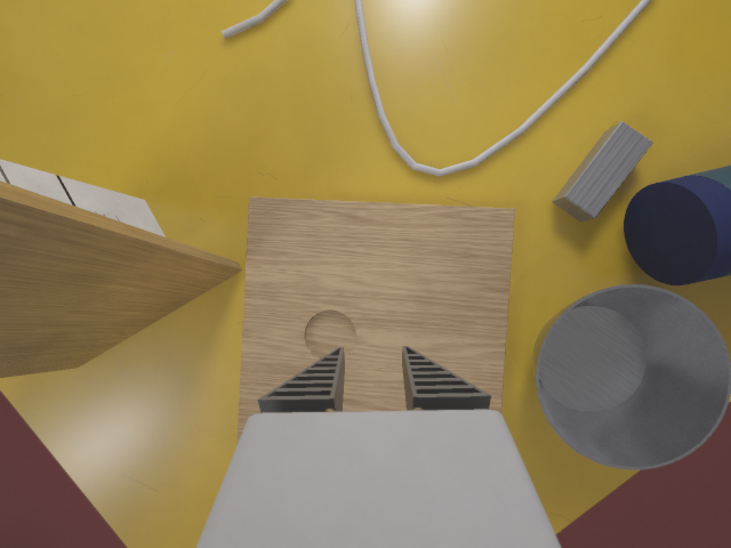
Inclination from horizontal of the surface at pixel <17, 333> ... 79°
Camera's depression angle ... 86°
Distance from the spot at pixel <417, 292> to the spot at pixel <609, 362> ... 135 mm
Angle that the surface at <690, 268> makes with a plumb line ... 0°
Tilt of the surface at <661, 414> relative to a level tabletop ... 68°
